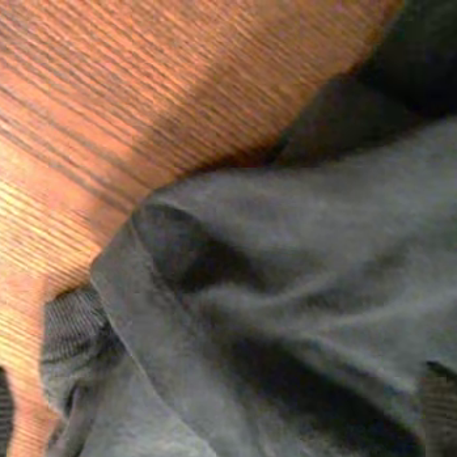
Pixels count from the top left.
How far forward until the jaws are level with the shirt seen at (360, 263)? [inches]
Around 2.1 inches
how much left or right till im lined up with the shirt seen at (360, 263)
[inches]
Right: 1.9 inches
